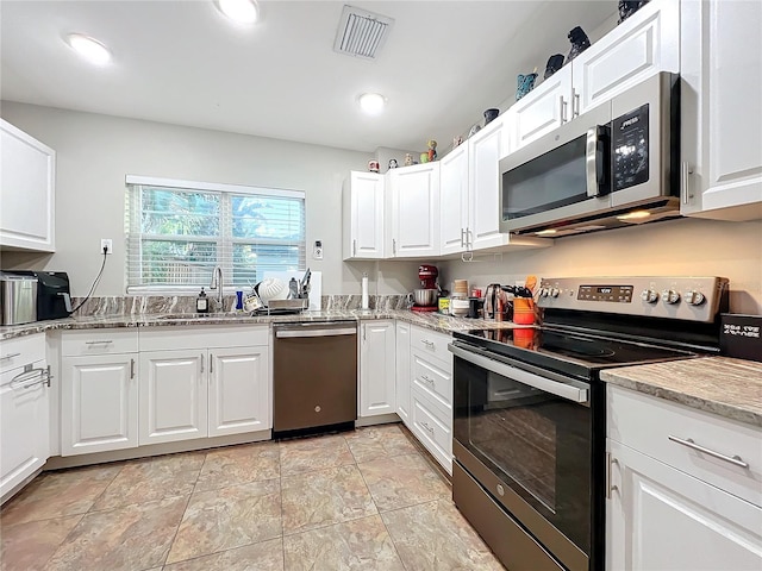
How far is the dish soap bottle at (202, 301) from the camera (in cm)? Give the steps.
Opposite edges: (202, 288), (202, 313)
True size ≈ 20.1 cm
Apparent size = 313 − 288 = 25 px
Focal length ≈ 330 px
Depth = focal length × true size ÷ apparent size = 330 × 20.1 ÷ 25 = 265.3 cm
